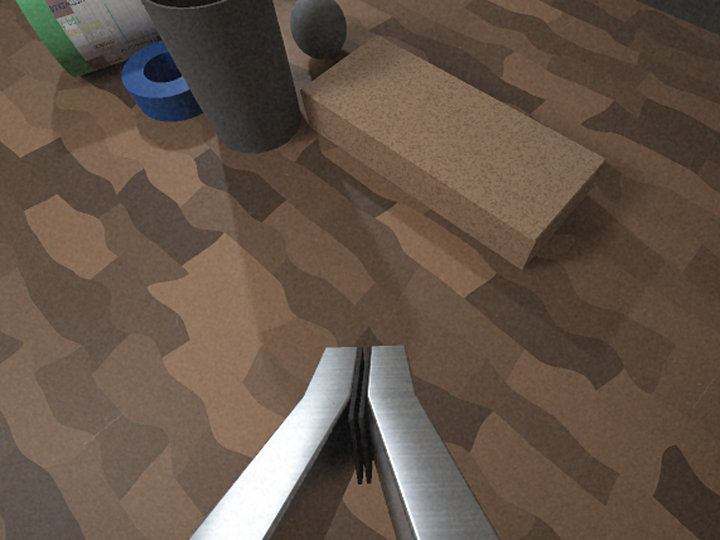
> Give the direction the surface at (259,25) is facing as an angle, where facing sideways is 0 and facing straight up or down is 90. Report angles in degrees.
around 0°
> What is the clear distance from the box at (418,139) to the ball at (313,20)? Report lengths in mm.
around 28 mm
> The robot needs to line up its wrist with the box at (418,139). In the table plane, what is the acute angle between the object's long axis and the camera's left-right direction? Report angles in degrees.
around 44°
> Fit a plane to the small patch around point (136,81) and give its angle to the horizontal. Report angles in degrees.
around 0°
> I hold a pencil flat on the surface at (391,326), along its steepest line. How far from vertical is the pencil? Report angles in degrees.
around 90°
